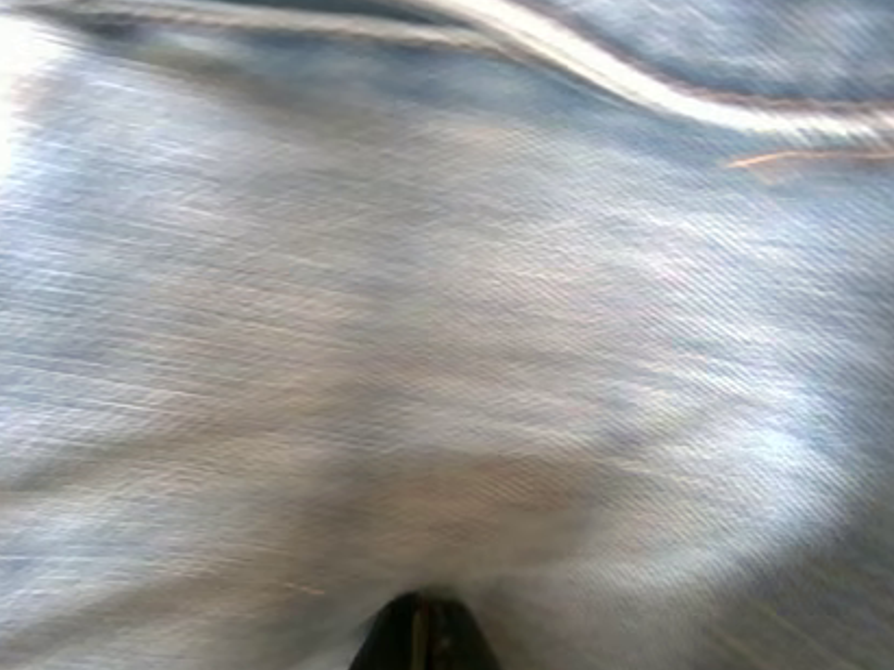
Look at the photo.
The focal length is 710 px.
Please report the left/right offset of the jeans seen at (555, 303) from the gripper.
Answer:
right: 17 millimetres
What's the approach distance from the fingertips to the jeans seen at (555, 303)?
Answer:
18 millimetres
